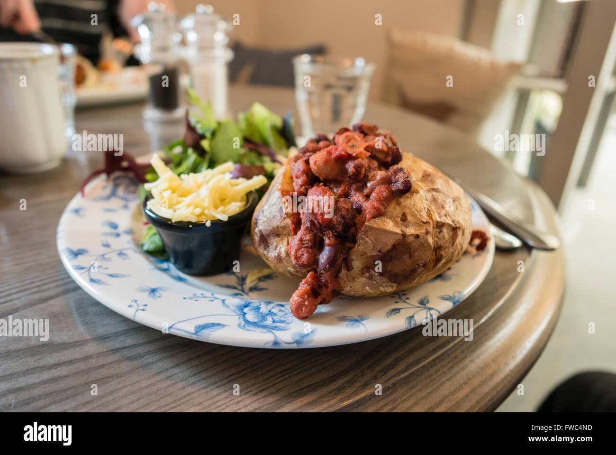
For a 21 cm opening, is the baked potato narrow enough? Format: JSON

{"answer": true}

From this photo, how wide is the salt shaker at [208, 55] (cm)? Format: JSON

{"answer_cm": 4.9}

Hey, which is nearer the camera, the baked potato or the salt shaker at [208, 55]? Format: JSON

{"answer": "baked potato"}

Quick question, how long is the grated cheese (cm)? Format: JSON

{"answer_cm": 7.4}

what is distance between the white plate at [230, 294] and the salt shaker at [208, 55]
Answer in cm. Format: JSON

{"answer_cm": 34.9}

